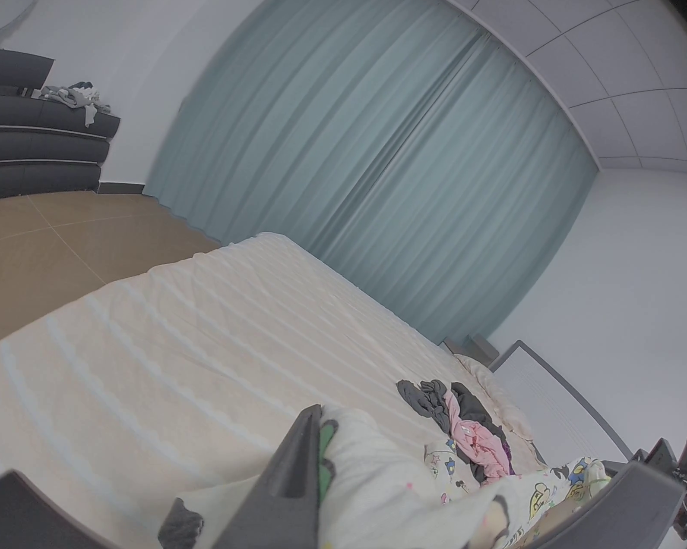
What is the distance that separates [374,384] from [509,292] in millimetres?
1925

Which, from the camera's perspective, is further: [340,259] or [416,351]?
[340,259]

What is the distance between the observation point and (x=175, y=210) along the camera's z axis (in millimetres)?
1541

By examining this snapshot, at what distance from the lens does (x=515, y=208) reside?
1589mm

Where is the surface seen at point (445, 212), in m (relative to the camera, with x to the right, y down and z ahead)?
(0.763, -0.464, 1.588)

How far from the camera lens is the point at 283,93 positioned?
134.6cm

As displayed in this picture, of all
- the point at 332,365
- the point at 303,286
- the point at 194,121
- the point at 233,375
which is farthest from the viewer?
the point at 194,121

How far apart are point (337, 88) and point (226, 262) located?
60.09 inches

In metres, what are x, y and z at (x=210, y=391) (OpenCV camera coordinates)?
(-0.182, 0.159, 0.249)

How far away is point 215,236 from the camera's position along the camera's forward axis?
1615 millimetres

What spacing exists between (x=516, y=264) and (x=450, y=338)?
0.90m

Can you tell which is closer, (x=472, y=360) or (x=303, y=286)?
(x=303, y=286)

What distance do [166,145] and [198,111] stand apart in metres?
0.39

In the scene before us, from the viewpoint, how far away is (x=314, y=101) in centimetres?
137.3

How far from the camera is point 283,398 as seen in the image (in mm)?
326

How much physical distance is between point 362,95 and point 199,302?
5.611 ft

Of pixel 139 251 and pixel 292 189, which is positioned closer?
pixel 139 251

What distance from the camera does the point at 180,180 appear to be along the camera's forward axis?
4.837 feet

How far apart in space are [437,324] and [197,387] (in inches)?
75.81

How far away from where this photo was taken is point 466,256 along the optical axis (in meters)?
1.69

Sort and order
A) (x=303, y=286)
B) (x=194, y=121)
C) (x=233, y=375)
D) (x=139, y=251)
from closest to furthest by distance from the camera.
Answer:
(x=233, y=375), (x=303, y=286), (x=139, y=251), (x=194, y=121)

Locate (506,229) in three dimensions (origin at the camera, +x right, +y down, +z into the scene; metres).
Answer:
(1.348, -0.389, 1.636)

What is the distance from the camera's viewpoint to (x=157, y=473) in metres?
0.12
